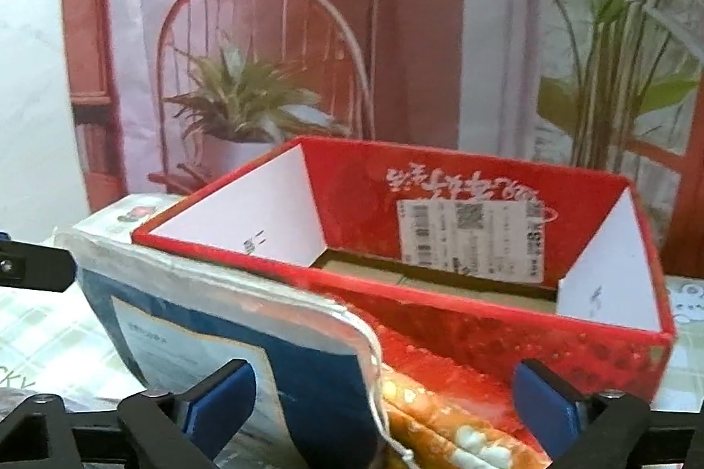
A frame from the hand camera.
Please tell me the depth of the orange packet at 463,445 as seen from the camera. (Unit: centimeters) I'd say 17.4 centimeters.
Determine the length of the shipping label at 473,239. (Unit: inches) Somewhere around 5.3 inches.
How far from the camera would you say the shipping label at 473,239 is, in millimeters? Its depth is about 465 millimeters.
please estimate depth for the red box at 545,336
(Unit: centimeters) Somewhere near 22.5 centimeters.
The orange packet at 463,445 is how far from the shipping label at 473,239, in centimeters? Best guess: 30.6 centimeters.
